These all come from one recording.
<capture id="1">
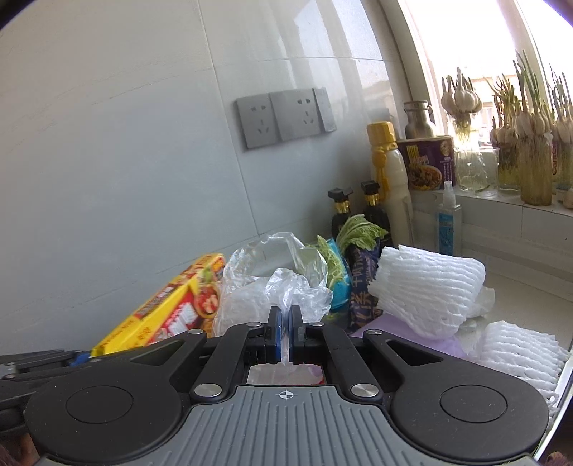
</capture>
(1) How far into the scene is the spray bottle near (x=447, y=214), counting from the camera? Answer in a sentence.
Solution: The camera is separated from the spray bottle near (x=447, y=214) by 392 mm.
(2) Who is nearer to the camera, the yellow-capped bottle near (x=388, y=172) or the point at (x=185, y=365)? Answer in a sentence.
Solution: Between the yellow-capped bottle near (x=388, y=172) and the point at (x=185, y=365), the one closer to the camera is the point at (x=185, y=365).
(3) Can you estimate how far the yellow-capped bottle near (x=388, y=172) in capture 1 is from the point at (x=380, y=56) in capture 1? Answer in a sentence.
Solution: The actual distance between the point at (x=380, y=56) in capture 1 and the yellow-capped bottle near (x=388, y=172) in capture 1 is close to 307 mm.
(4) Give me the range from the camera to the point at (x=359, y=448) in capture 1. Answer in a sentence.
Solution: The point at (x=359, y=448) in capture 1 lies at roughly 38 mm from the camera.
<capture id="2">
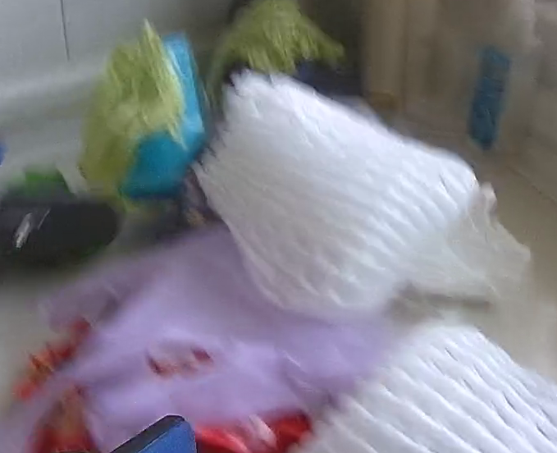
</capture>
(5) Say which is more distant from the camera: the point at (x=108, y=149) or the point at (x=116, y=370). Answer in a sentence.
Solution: Seen from the camera, of the point at (x=108, y=149) and the point at (x=116, y=370) the further one is the point at (x=108, y=149).
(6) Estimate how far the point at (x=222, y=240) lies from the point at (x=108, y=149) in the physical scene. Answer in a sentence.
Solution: A string stretched from the point at (x=108, y=149) to the point at (x=222, y=240) would measure 99 mm.
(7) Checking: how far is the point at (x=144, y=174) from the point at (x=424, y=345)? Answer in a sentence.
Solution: distance from the point at (x=144, y=174) to the point at (x=424, y=345) is roughly 179 mm
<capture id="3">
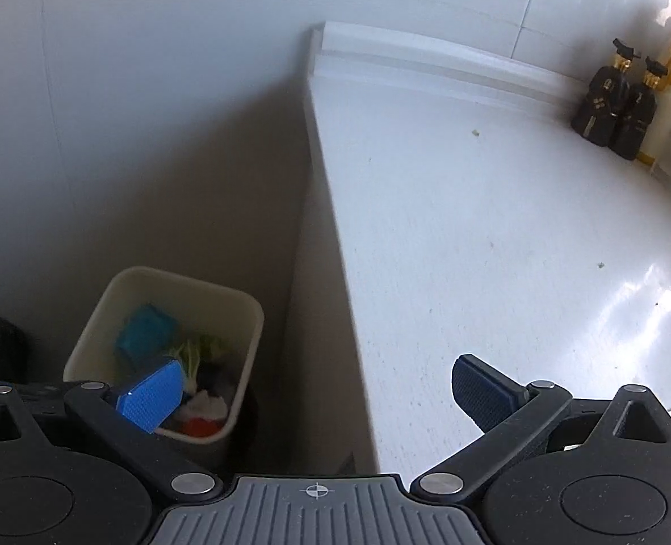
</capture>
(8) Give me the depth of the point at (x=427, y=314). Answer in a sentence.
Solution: The photo places the point at (x=427, y=314) at a depth of 232 mm.
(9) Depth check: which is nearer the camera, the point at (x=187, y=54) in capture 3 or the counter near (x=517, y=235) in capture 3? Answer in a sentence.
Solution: Between the point at (x=187, y=54) in capture 3 and the counter near (x=517, y=235) in capture 3, the lens is nearest to the counter near (x=517, y=235) in capture 3.
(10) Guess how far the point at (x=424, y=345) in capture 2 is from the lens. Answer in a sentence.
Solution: The point at (x=424, y=345) in capture 2 has a depth from the camera of 201 mm.
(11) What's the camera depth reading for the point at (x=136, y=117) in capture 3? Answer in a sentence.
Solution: In camera coordinates, the point at (x=136, y=117) in capture 3 has a depth of 420 mm.
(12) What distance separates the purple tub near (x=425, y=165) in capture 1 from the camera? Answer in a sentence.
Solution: The purple tub near (x=425, y=165) in capture 1 lies at roughly 446 mm from the camera.
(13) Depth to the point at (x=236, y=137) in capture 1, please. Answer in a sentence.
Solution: The point at (x=236, y=137) in capture 1 has a depth from the camera of 395 mm.
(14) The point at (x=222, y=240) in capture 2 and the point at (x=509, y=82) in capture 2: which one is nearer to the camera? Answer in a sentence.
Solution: Out of the point at (x=222, y=240) in capture 2 and the point at (x=509, y=82) in capture 2, closest to the camera is the point at (x=222, y=240) in capture 2.
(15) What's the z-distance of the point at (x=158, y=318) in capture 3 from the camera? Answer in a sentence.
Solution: Along the camera's viewing axis, the point at (x=158, y=318) in capture 3 is 525 mm out.
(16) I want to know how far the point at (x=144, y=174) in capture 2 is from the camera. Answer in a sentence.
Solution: The camera sees the point at (x=144, y=174) in capture 2 at a depth of 316 mm.
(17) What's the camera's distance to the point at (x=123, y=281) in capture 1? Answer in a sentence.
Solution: Measured from the camera, the point at (x=123, y=281) in capture 1 is 370 mm away.
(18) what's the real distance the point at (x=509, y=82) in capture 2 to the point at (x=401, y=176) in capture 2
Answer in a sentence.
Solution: As the crow flies, the point at (x=509, y=82) in capture 2 to the point at (x=401, y=176) in capture 2 is 224 mm.
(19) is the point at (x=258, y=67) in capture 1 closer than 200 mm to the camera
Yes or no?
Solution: no
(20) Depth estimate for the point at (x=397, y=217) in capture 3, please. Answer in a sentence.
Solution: The point at (x=397, y=217) in capture 3 appears at a camera distance of 291 mm.
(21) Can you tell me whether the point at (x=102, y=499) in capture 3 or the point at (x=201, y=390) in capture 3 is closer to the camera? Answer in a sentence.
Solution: Between the point at (x=102, y=499) in capture 3 and the point at (x=201, y=390) in capture 3, the one closer to the camera is the point at (x=102, y=499) in capture 3.
